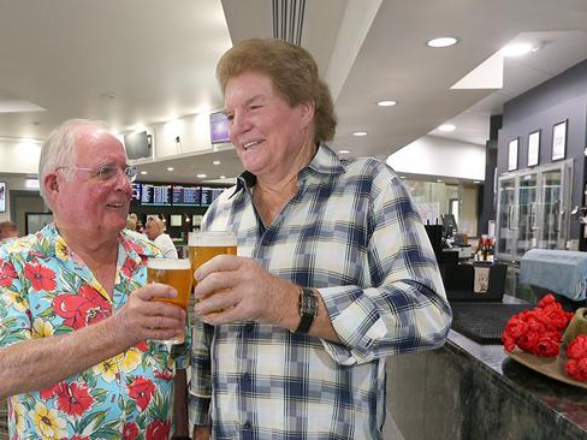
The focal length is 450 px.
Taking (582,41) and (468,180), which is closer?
(582,41)

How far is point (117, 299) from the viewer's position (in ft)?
4.68

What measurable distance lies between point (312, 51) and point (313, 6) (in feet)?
3.41

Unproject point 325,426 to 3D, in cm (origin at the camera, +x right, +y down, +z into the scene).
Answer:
(8, 49, 107)

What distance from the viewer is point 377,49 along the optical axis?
3267 mm

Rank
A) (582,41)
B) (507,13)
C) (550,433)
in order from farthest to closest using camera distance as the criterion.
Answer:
1. (582,41)
2. (507,13)
3. (550,433)

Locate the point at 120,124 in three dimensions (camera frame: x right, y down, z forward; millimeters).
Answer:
(-3194, -1776, 8580)

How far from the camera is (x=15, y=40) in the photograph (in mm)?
4519

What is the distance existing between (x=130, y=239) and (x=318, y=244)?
32.0 inches

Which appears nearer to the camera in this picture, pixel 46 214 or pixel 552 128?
pixel 552 128

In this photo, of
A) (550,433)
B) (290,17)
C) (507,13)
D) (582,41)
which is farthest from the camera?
(582,41)

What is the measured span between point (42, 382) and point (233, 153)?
21.3ft

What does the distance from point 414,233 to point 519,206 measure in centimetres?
741

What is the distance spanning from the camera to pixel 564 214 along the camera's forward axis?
6.24 metres

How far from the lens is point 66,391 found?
1280 millimetres

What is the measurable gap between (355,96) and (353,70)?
0.87 metres

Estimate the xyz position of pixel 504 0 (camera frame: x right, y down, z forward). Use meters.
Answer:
(1.16, -1.21, 2.43)

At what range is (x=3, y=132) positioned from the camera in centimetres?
959

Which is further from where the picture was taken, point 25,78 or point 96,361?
point 25,78

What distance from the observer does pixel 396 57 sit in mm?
3434

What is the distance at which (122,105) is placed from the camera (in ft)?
23.5

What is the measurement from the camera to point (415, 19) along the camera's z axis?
2.71m

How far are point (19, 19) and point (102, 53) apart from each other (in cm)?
92
